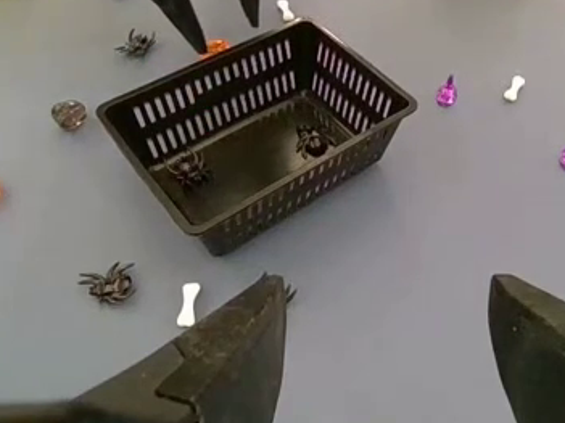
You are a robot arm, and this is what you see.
**Question:** With the white bone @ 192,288 as the fixed target, is the black basket @ 224,111 moved down or up in the image?
**Answer:** down

**Question:** Quick check: is the hand left or right of the white bone in the frame?
**Answer:** right

**Question:** With respect to the picture, does the black spider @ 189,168 head down or up to reach the white bone?
**Answer:** down

**Question:** Picture the camera frozen in place: which way must the black spider move to reach the horizontal centre of the image?
**Answer:** right

**Question:** Determine whether the gripper fingers lie to the left or right of the black basket @ 224,111 in image coordinates.
**Answer:** right

